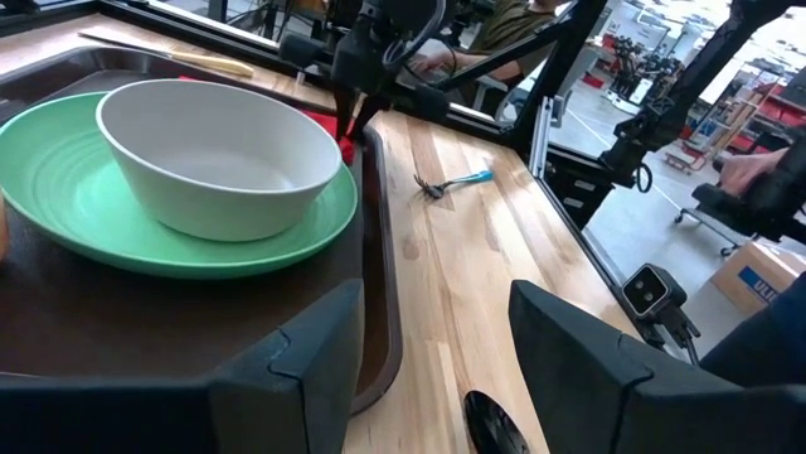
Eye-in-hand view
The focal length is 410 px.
In the pointing direction, the distance still to close between the jaws and the bowl seen at 228,159 is 29.2 cm.
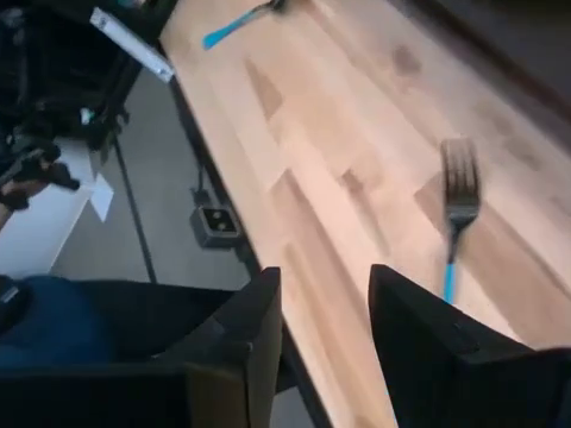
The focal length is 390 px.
In the pointing direction, the distance still to close between the jaws and the fork seen at 458,149 is 21.2 cm.
